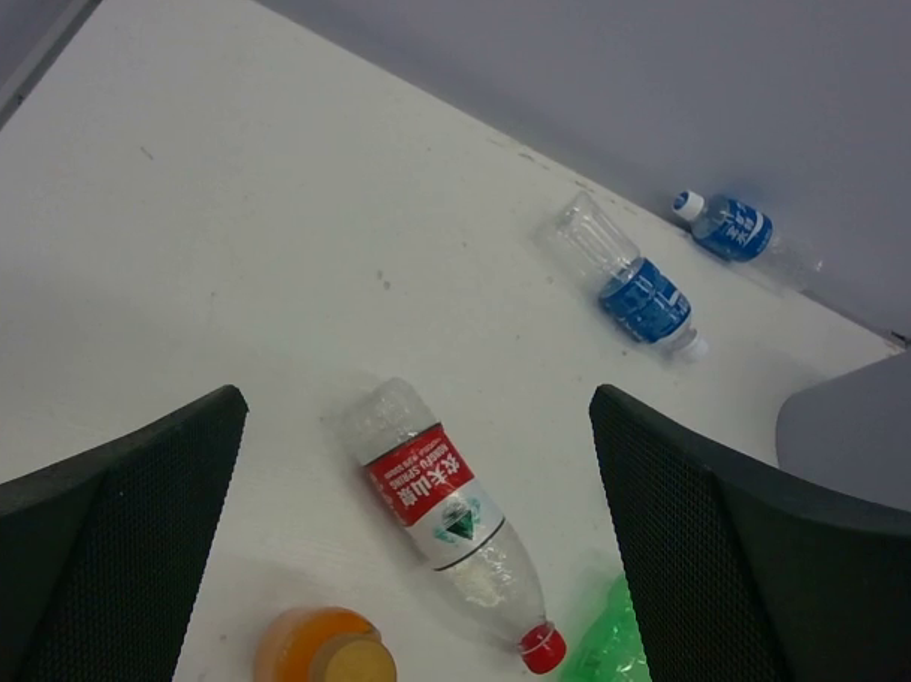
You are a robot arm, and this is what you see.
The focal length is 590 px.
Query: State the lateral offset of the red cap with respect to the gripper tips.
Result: 7.9cm to the right
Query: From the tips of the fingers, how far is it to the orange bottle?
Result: 22.2cm
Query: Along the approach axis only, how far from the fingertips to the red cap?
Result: 2.2cm
